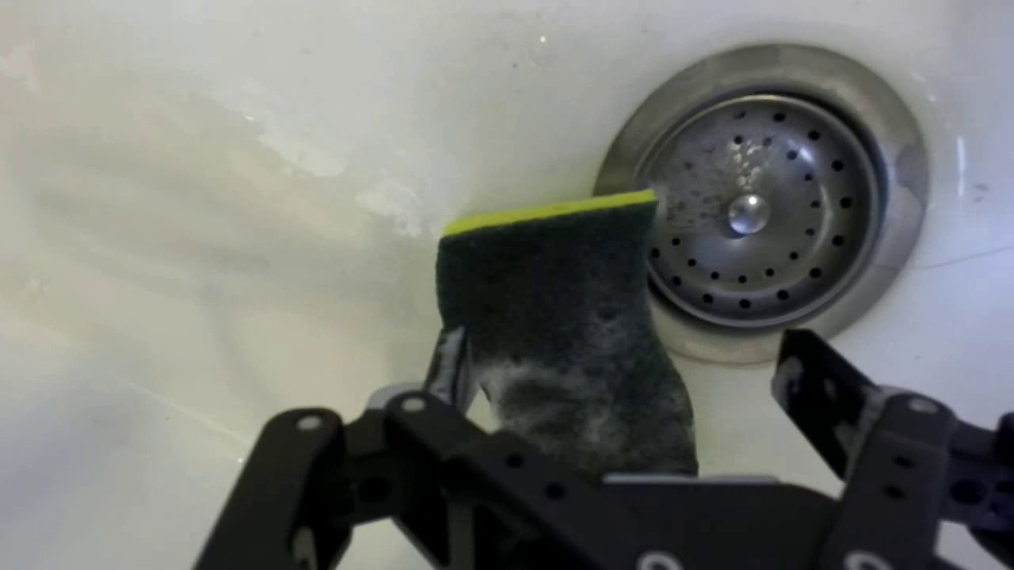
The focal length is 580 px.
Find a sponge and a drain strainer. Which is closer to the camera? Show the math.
Sponge: at (540, 266), depth ≈ 18.1 cm
Drain strainer: at (758, 172), depth ≈ 20.8 cm
Compare the depths: 18.1 < 20.8
Closer to the camera: sponge
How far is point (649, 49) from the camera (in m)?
0.18
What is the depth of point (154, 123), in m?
0.20
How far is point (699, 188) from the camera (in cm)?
21.1
